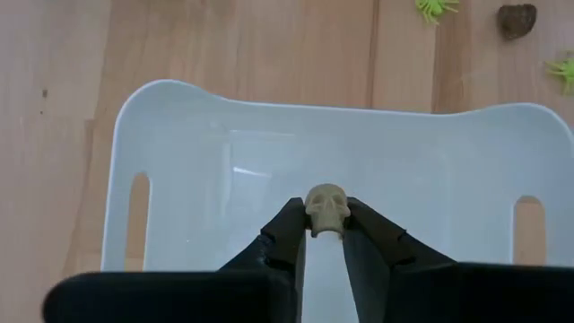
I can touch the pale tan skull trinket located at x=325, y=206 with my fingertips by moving 0.2 cm to the right, 1.0 cm up and 1.2 cm back.
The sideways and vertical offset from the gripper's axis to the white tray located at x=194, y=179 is 7.6 cm to the left and 2.3 cm down.
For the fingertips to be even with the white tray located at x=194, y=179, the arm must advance 8.8 cm.
